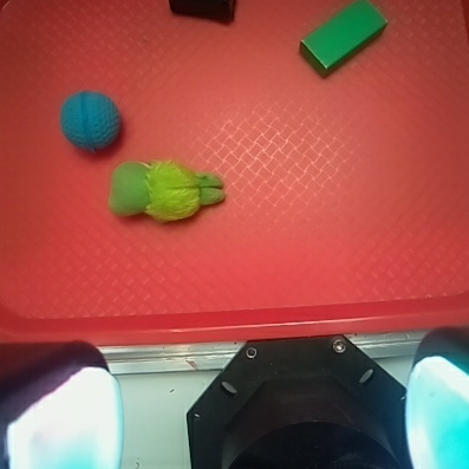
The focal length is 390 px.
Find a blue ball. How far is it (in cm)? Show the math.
Location: (89, 112)
Opposite edges: (90, 91), (90, 150)
Apparent span = 150 - 91 = 59 px
Actual span ≈ 3.9 cm
Depth = focal length * actual span / apparent span = 390 * 3.9 / 59 = 25.8 cm
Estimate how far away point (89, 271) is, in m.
0.285
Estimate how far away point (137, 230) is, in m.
0.286
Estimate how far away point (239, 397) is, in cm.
23.6
